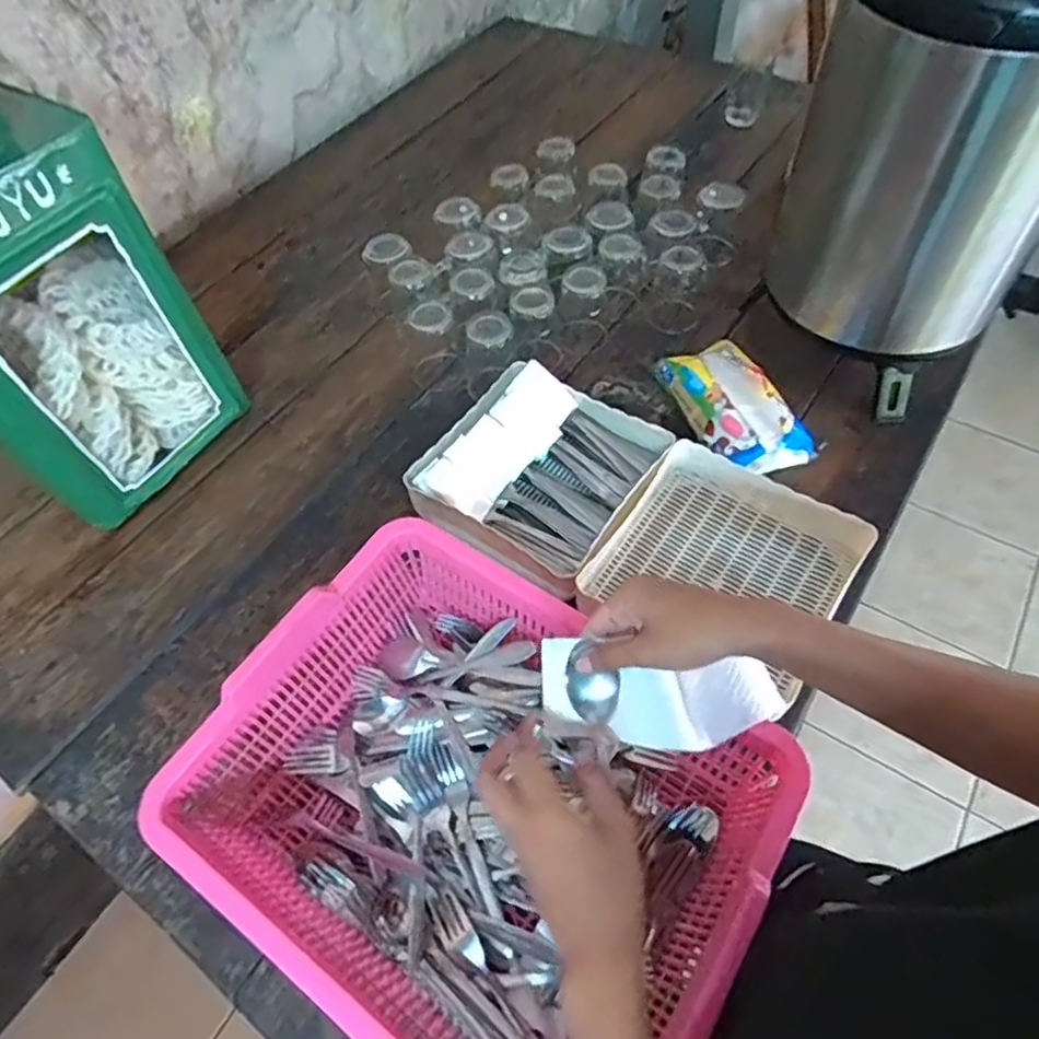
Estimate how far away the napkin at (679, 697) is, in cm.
48.2
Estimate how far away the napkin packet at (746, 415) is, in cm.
78.0
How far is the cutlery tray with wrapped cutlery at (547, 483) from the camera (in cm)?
73.7
